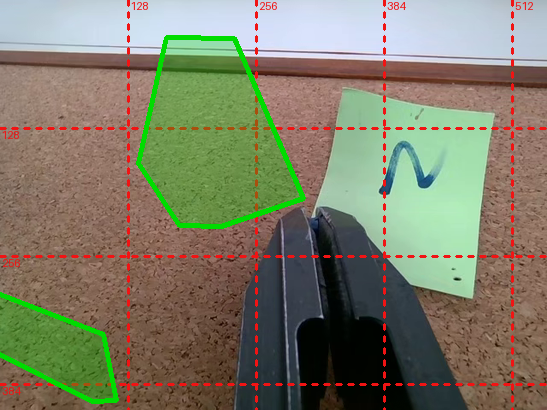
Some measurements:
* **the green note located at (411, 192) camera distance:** 120 mm.
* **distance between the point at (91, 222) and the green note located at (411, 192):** 119 mm.
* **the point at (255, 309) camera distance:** 62 mm.
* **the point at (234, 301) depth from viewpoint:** 100 mm.
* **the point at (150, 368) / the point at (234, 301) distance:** 28 mm.
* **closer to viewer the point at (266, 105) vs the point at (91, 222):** The point at (91, 222).
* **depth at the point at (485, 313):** 91 mm.
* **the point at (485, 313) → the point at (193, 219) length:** 96 mm.
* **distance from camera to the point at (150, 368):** 89 mm.
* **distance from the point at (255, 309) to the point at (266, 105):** 129 mm.
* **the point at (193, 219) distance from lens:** 123 mm.
